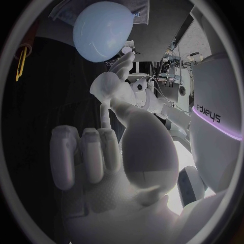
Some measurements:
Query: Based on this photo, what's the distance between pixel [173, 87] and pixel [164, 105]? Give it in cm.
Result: 126.0 centimeters.
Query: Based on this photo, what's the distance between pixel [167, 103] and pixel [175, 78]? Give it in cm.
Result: 119.0 centimeters.
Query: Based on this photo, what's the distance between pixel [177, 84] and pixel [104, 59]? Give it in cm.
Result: 169.9 centimeters.
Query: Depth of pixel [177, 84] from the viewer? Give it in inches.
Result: 44.0 inches.
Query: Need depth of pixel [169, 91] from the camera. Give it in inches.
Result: 48.9 inches.
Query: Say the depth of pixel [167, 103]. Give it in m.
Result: 0.419 meters.
